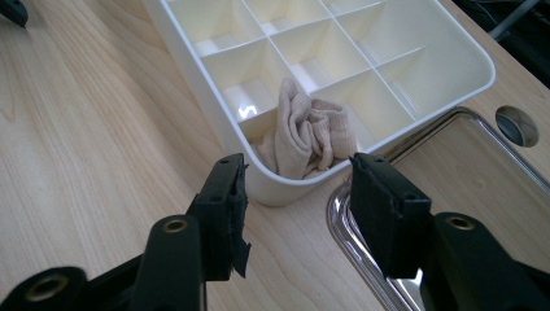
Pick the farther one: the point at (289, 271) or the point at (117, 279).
The point at (289, 271)

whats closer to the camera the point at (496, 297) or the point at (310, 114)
The point at (496, 297)

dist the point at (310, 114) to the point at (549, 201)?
25.1 cm

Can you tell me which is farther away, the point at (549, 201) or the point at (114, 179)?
The point at (549, 201)

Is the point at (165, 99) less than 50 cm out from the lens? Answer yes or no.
Yes

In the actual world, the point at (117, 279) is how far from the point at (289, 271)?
15.3 cm

